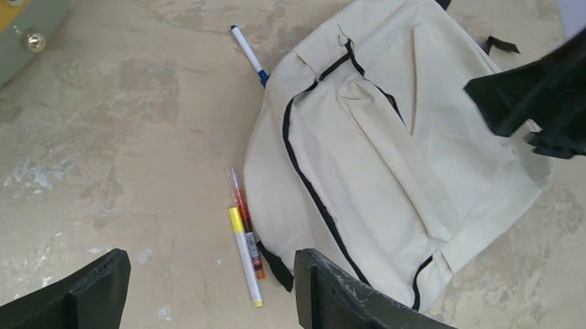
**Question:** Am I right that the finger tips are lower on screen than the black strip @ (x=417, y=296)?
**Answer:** no

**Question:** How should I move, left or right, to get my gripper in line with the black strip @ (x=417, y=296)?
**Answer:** right

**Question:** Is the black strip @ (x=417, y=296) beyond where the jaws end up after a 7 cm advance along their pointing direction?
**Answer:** yes

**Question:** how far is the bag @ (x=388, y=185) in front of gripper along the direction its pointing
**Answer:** about 24.8 cm

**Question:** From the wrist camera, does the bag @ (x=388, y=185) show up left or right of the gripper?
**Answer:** right

